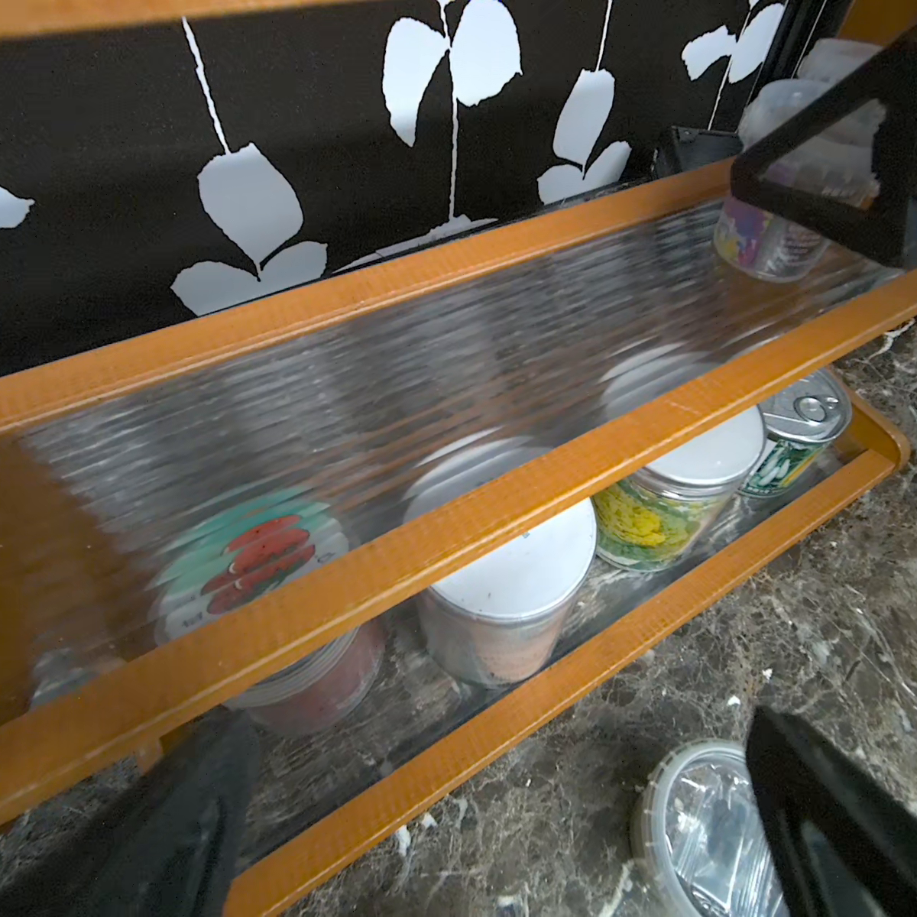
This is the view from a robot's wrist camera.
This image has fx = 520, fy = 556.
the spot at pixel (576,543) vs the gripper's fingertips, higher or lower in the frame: Higher
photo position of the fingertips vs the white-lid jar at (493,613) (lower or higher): Lower
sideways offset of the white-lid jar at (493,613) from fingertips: Left 4 mm
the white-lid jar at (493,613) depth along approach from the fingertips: 89 mm
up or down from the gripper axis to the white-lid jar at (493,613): Down
